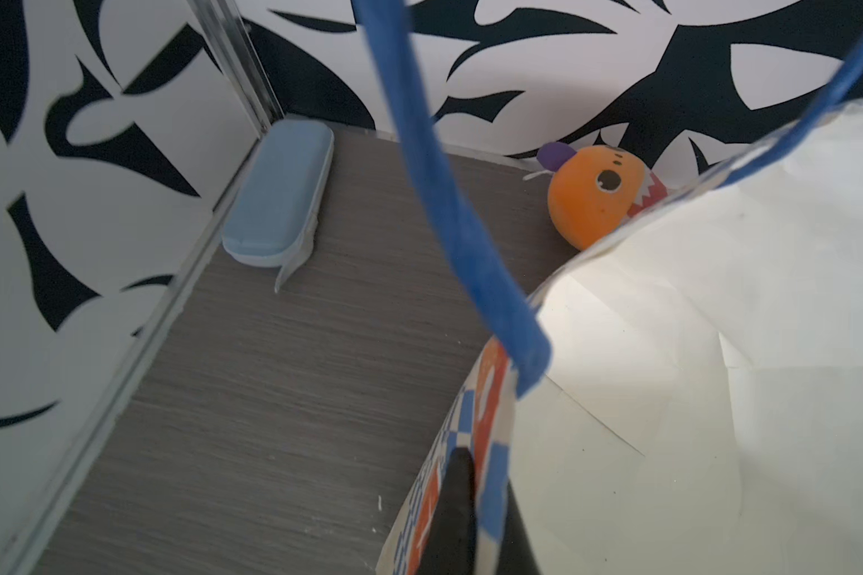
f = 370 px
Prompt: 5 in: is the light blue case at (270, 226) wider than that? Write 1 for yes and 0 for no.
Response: 0

